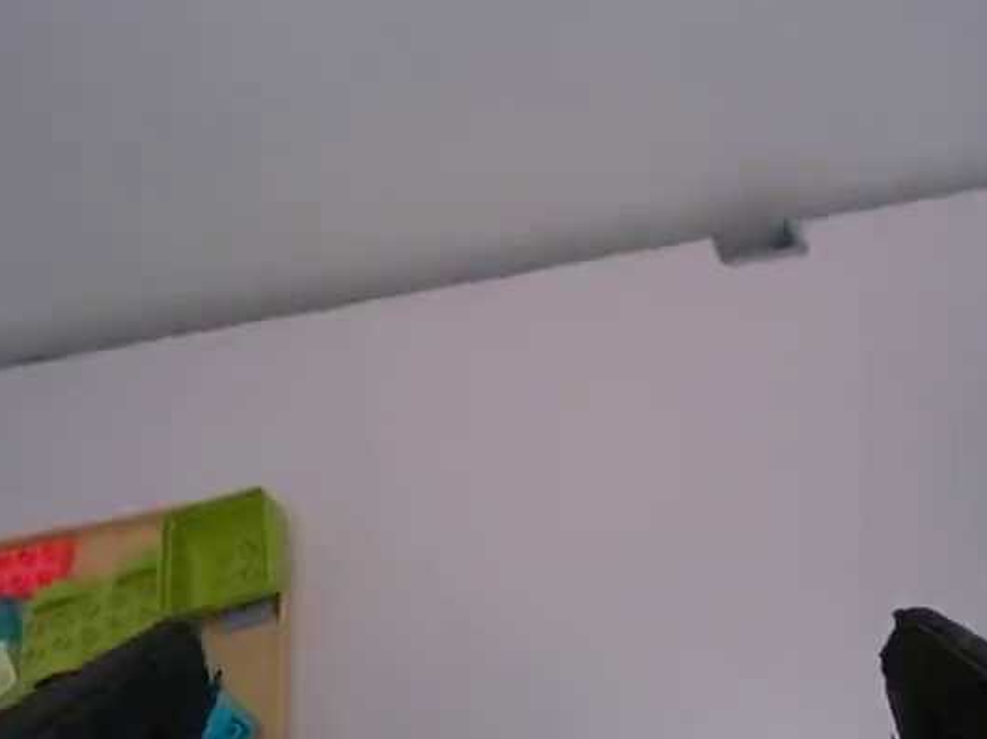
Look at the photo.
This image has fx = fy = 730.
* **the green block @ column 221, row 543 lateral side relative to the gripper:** Left.
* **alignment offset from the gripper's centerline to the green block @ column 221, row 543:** Left by 7.6 inches; down by 7.8 inches.
